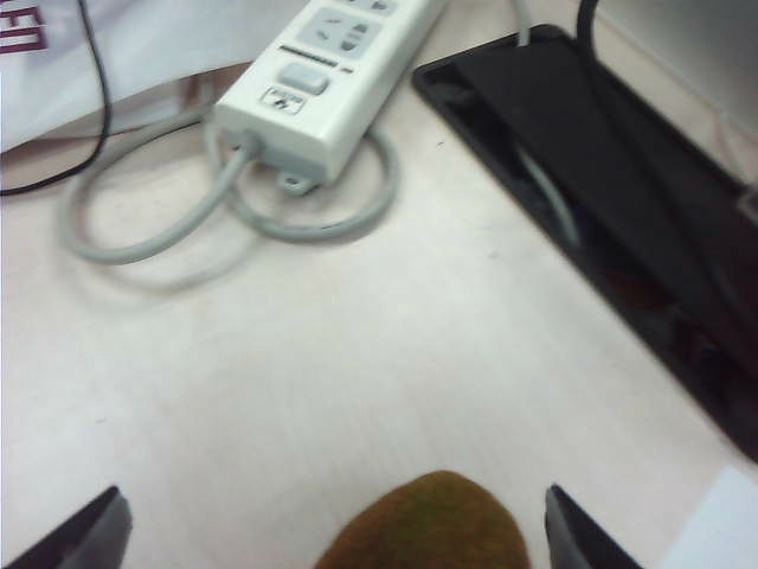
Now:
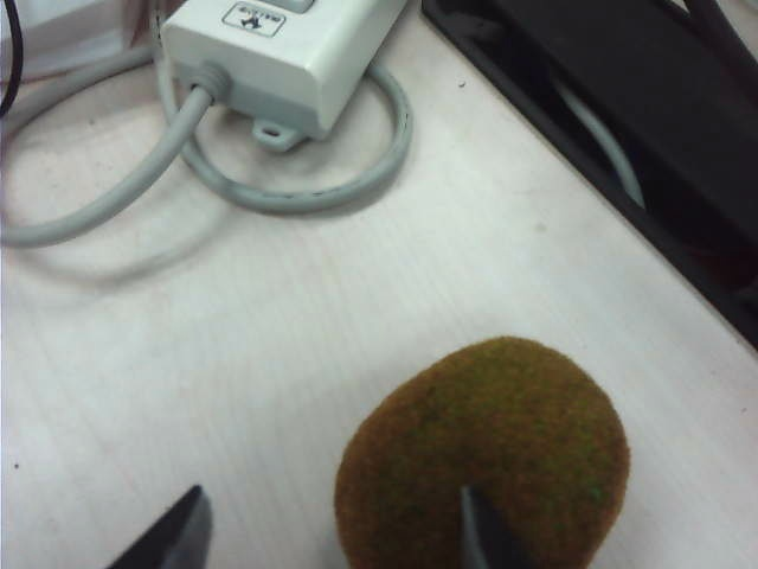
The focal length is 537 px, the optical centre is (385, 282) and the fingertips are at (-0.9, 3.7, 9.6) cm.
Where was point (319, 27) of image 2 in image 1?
[330, 107]
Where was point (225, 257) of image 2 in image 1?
[253, 274]
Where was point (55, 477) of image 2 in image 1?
[129, 429]
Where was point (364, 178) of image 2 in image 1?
[360, 215]
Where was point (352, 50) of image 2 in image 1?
[354, 121]
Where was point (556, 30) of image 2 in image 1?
[515, 101]
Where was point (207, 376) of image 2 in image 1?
[239, 362]
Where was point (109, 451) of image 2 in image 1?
[168, 412]
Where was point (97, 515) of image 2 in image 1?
[159, 456]
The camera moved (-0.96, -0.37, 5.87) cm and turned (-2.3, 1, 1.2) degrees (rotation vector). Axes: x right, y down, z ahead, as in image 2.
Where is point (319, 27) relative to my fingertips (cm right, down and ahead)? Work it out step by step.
In image 1: (330, 107)
Lens distortion: small
Without the rotation = (330, 107) rotated by (2.3, -1, -1.2) degrees = (316, 84)
Parallax in y = 84 - 27 = 57 px
Pixels from centre = 84 - 282 = -198 px
Depth = (focal length * move down - pixels from centre * move ahead) / parallax = (537 * (-0.37) - (-198) * 5.87) / 57 = (-198.69 - (-1162.26)) / 57 = 963.57 / 57 = 16.9 cm
Right of the camera = (x - centre x) * depth / focal length = (319 - 385) * 16.9 / 537 = -2.1 cm
Down from the camera = (y - centre y) * depth / focal length = (27 - 282) * 16.9 / 537 = -8.0 cm
From the fingertips = (right, down, depth) - fingertips = (-2.1, -8.0, 16.9) - (-0.9, 3.7, 9.6) = (-1.2, -11.7, 7.3) cm
Would the fingertips close on that exact spot? no
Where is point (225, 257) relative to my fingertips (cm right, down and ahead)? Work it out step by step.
In image 1: (253, 274)
Lens distortion: small
Without the rotation = (253, 274) rotated by (2.3, -1, -1.2) degrees = (242, 255)
Parallax in x = 242 - 225 = 17 px
Pixels from centre = 242 - 385 = -143 px
Depth = (focal length * move right - pixels from centre * move ahead) / parallax = (537 * (-0.96) - (-143) * 5.87) / 17 = (-515.52 - (-839.41)) / 17 = 323.89 / 17 = 19.1 cm
Right of the camera = (x - centre x) * depth / focal length = (225 - 385) * 19.1 / 537 = -5.7 cm
Down from the camera = (y - centre y) * depth / focal length = (257 - 282) * 19.1 / 537 = -0.9 cm
From the fingertips = (right, down, depth) - fingertips = (-5.7, -0.9, 19.1) - (-0.9, 3.7, 9.6) = (-4.8, -4.6, 9.5) cm
Would the fingertips close on that exact spot? no
